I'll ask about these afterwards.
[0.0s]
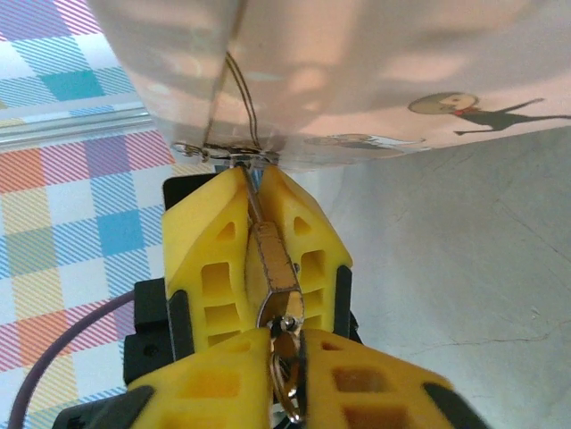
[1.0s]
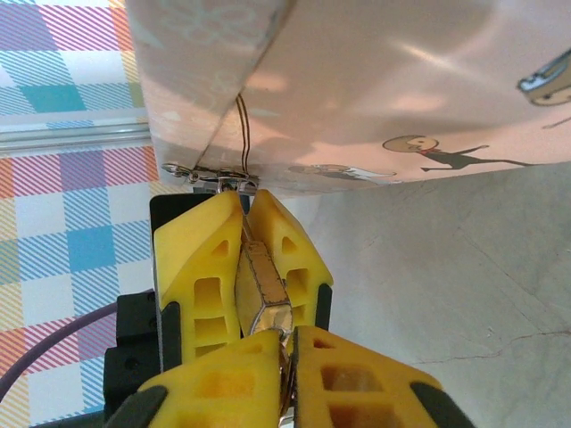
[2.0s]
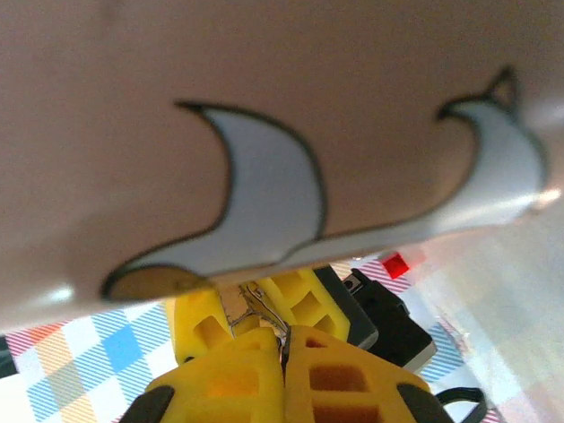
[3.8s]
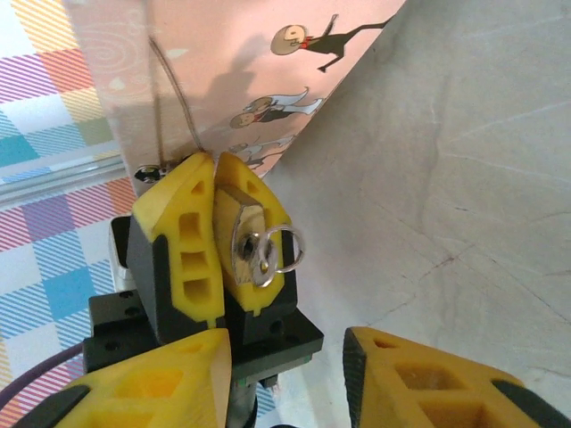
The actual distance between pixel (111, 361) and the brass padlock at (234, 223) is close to eight centimetres.
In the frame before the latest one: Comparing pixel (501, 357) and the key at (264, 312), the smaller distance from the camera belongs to the key at (264, 312).
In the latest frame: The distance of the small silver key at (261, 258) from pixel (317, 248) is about thirteen centimetres.
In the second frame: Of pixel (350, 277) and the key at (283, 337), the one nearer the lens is the key at (283, 337).
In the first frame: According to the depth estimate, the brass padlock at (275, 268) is nine centimetres from the camera.
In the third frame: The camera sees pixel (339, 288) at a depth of twelve centimetres.
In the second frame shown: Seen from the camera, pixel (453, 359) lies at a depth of eighteen centimetres.
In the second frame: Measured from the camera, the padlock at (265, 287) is ten centimetres away.
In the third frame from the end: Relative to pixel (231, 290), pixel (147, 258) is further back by sixty-four centimetres.
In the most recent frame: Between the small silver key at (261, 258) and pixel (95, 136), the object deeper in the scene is pixel (95, 136).
